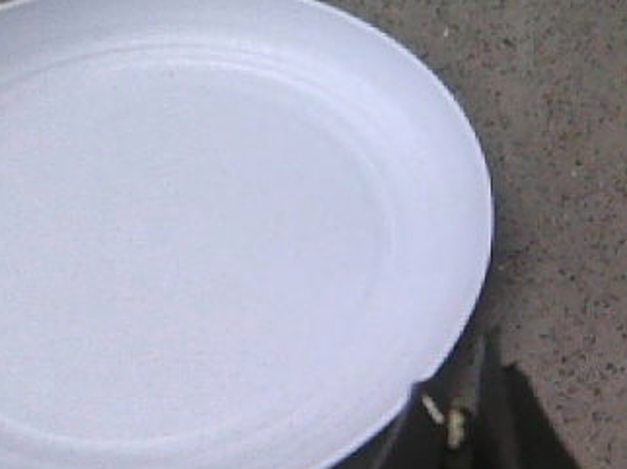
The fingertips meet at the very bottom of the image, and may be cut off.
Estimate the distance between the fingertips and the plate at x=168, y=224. 244mm
